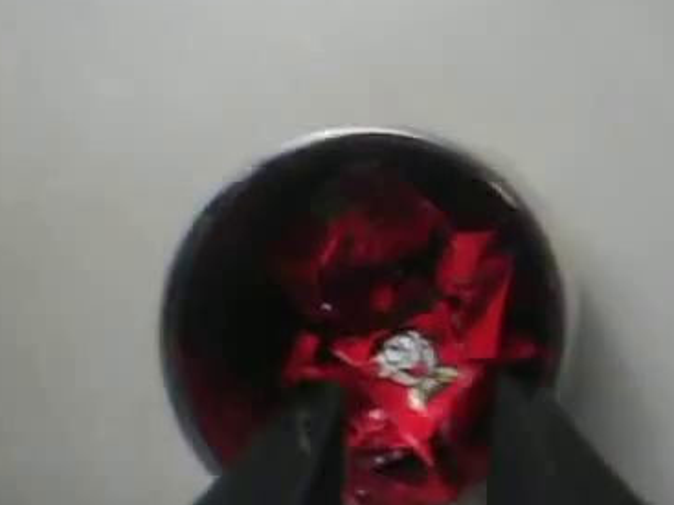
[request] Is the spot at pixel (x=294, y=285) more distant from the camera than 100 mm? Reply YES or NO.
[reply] YES
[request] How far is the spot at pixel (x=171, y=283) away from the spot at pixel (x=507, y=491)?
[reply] Straight-line distance, the spot at pixel (x=171, y=283) to the spot at pixel (x=507, y=491): 77 mm.
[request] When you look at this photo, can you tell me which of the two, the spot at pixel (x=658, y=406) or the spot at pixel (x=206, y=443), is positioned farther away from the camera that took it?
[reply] Of the spot at pixel (x=658, y=406) and the spot at pixel (x=206, y=443), the one farther from the camera is the spot at pixel (x=658, y=406).
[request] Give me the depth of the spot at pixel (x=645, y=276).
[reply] Relative to the camera, the spot at pixel (x=645, y=276) sits at a depth of 212 mm.
